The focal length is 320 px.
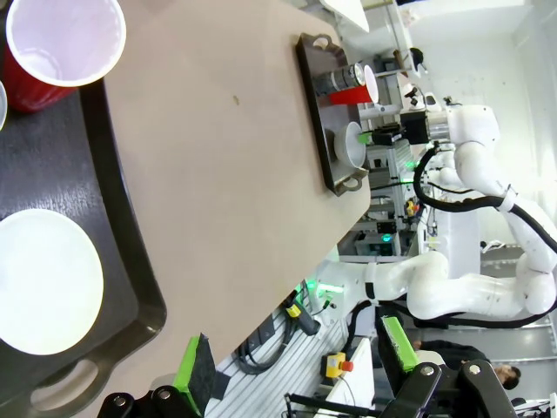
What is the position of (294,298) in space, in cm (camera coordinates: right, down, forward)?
(4.2, 21.8, 79.7)

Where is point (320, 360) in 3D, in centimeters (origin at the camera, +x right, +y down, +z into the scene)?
(14.2, 49.0, 97.6)

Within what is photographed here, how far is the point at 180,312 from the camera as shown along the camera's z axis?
14.50 inches

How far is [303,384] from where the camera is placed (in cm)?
87.2

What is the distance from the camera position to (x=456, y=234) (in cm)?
217.6

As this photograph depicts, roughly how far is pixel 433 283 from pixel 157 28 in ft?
2.605

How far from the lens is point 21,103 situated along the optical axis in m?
0.190

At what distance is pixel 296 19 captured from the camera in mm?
655

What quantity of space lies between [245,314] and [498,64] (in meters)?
5.019

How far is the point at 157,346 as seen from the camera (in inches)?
13.15

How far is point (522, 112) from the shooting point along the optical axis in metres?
3.495

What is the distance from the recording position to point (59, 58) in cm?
22.7

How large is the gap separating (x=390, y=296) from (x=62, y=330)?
82.0cm

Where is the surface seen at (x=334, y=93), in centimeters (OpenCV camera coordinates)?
(14.2, -30.2, 74.7)

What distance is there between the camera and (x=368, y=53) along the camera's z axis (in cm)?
412.3

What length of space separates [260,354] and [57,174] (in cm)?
62.9

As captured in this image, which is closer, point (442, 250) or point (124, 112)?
point (124, 112)

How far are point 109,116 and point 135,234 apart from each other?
4.79 inches

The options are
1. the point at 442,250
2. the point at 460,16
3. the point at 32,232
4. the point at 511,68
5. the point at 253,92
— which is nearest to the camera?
the point at 32,232

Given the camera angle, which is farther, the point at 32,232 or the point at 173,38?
the point at 173,38

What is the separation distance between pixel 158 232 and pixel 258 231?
0.193 meters

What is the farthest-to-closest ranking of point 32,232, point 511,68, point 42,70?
1. point 511,68
2. point 42,70
3. point 32,232
